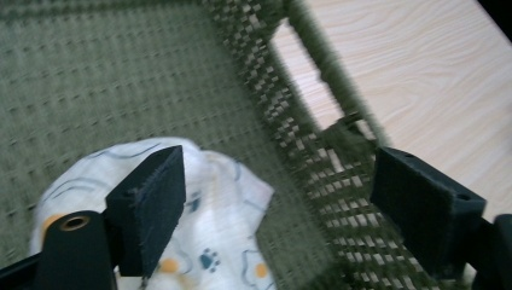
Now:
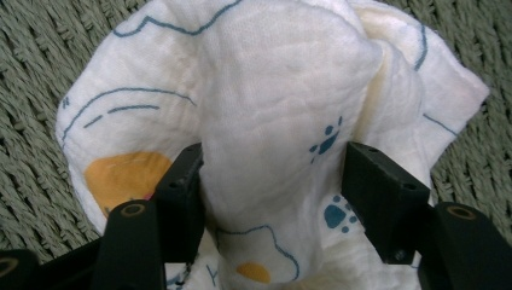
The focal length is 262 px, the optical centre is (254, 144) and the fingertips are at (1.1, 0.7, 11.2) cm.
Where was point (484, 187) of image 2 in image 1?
[290, 243]
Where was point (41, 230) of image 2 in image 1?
out of view
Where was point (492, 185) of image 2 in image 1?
[293, 241]
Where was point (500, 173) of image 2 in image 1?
[295, 234]
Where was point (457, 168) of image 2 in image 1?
[273, 233]
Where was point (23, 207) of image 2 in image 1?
out of view
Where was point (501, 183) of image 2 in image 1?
[297, 239]
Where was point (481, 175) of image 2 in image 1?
[286, 236]
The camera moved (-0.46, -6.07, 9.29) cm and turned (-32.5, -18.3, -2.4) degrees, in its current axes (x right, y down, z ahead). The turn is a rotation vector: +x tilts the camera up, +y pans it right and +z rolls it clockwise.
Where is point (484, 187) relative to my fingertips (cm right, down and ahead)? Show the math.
Same point in image 1: (290, 243)
Lens distortion: small
Corrected for the turn = (290, 243) rotated by (32.5, 18.3, 2.4) degrees = (379, 93)
Parallax in x = 379 - 484 = -105 px
Pixels from centre = 379 - 254 = 125 px
Depth = (focal length * move right - pixels from centre * move ahead) / parallax = (262 * (-0.46) - 125 * 9.29) / (-105) = (-120.52 - 1161.25) / (-105) = -1281.77 / (-105) = 12.2 cm
Right of the camera = (x - centre x) * depth / focal length = (484 - 254) * 12.2 / 262 = 10.7 cm
Down from the camera = (y - centre y) * depth / focal length = (187 - 144) * 12.2 / 262 = 2.0 cm
From the fingertips = (right, down, depth) - fingertips = (10.7, 2.0, 12.2) - (1.1, 0.7, 11.2) = (9.6, 1.3, 1.0) cm
If I closed now, would that point be between the fingertips? no
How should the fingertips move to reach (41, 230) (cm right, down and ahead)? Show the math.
Same point in image 1: out of view, so can't triangulate
Depth by eye ≈ 12.4 cm
Right of the camera = (x - centre x) * depth / focal length = (41 - 254) * 12.4 / 262 = -10.1 cm
Down from the camera = (y - centre y) * depth / focal length = (230 - 144) * 12.4 / 262 = 4.1 cm
From the fingertips = (right, down, depth) - fingertips = (-10.1, 4.1, 12.4) - (1.1, 0.7, 11.2) = (-11.2, 3.4, 1.2) cm
If I closed now, would that point be between the fingertips? no
